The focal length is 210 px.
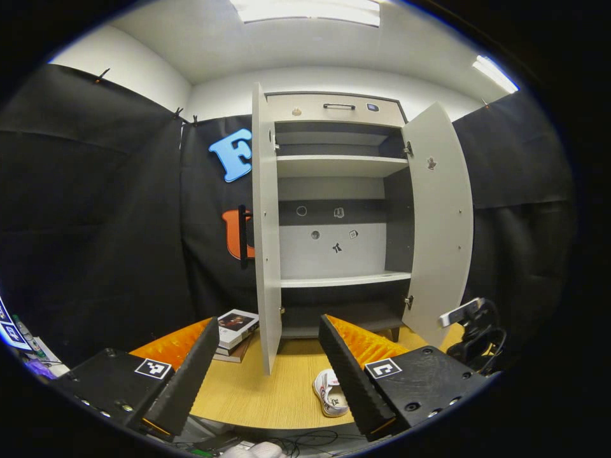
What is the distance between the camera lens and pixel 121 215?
559mm

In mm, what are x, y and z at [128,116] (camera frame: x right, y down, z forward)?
(-739, -582, 495)

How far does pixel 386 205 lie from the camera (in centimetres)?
81.8

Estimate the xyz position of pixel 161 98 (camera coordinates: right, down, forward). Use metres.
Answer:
(-1.003, -1.126, 0.911)

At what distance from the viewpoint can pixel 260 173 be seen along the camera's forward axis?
33.1 cm

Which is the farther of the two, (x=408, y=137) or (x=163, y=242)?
(x=163, y=242)

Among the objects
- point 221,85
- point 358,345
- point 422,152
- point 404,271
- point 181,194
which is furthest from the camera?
point 221,85

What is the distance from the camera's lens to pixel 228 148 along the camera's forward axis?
98.0cm

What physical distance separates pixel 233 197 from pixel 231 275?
461mm

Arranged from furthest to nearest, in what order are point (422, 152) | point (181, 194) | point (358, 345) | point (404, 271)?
1. point (181, 194)
2. point (404, 271)
3. point (422, 152)
4. point (358, 345)

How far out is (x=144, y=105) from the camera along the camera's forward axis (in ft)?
1.847

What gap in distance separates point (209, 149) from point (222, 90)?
907 mm

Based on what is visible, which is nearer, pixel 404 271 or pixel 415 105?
pixel 404 271

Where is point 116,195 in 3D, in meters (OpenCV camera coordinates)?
(-0.727, -0.156, 0.527)

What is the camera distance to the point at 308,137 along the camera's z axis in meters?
0.703

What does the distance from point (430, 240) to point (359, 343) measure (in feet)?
1.697

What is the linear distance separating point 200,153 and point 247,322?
3.291 feet

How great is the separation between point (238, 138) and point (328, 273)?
91.5cm

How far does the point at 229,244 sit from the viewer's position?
97.0cm

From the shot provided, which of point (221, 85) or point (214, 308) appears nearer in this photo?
point (214, 308)

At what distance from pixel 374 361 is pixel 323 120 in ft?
2.225

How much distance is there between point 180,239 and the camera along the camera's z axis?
88.7 cm

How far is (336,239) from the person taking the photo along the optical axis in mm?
820
